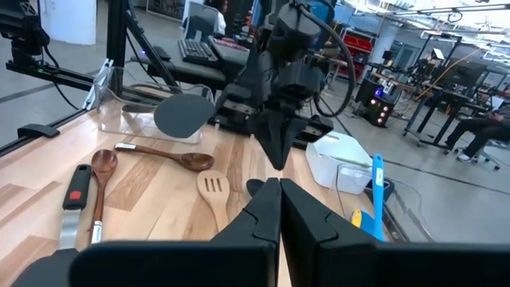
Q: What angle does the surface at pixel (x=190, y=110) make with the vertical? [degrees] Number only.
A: 46
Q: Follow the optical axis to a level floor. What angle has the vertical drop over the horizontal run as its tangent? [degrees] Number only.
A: 24
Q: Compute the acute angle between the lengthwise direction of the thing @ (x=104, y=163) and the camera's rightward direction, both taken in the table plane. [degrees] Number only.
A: 61
